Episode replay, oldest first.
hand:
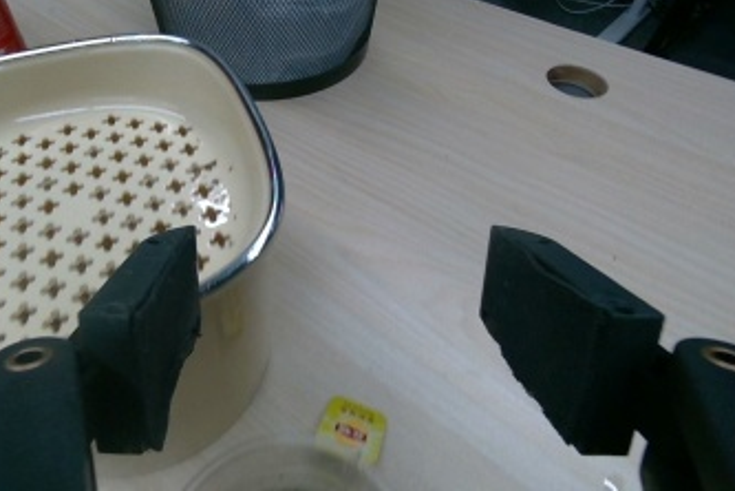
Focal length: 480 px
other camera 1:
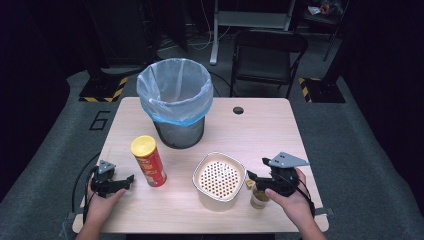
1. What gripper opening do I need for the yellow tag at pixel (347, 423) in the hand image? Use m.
Around 0.03 m, I'd say.
